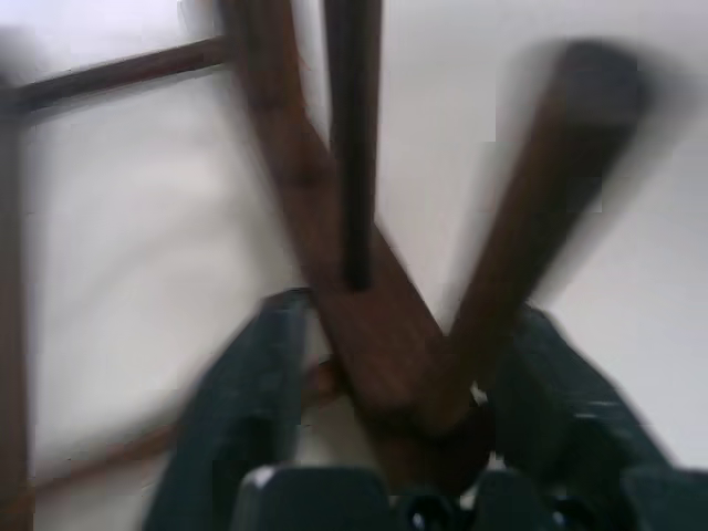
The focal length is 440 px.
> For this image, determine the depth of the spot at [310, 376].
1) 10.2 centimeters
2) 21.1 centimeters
1) 10.2 centimeters
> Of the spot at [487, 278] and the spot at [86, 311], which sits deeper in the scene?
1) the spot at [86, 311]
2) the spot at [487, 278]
1) the spot at [86, 311]
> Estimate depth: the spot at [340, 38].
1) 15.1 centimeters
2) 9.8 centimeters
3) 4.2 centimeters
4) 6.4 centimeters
4) 6.4 centimeters
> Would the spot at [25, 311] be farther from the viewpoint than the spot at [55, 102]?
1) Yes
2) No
2) No
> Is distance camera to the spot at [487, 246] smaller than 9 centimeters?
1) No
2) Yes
2) Yes
